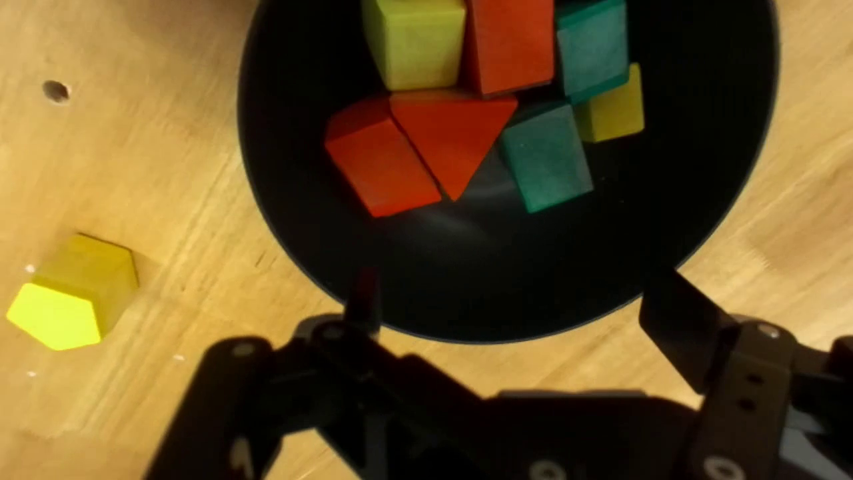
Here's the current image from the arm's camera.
Q1. Were the partly hidden yellow block located at (66, 309) and the red block located at (368, 147) swapped, would the camera then see the red block located at (368, 147) to the left or right of the partly hidden yellow block located at (66, 309)?
A1. Left.

Q2. If the partly hidden yellow block located at (66, 309) is struck on the side facing away from the red block located at (368, 147), which way does it get knocked from the camera's view, right or left?
A2. Right.

